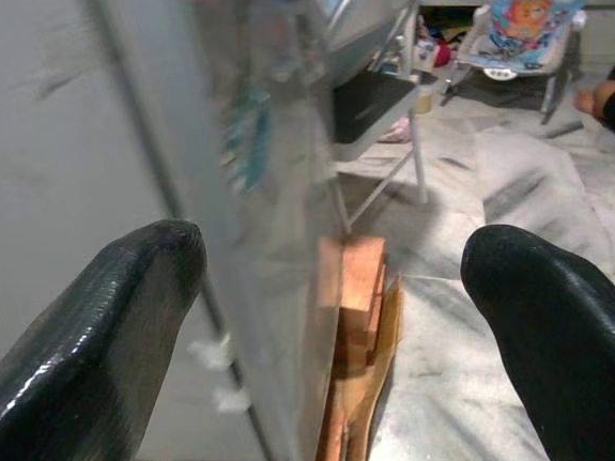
how far apart the surface at (592,459) and the surface at (502,336)
Give it in cm. No need to be exact. Just the number.
=> 3
Which sits further from the lens, the surface at (592,459) or the surface at (395,418)?
=> surface at (395,418)
How far is the surface at (106,3) to the surface at (609,209), in cm? No need to be exact. Just the number.
=> 146
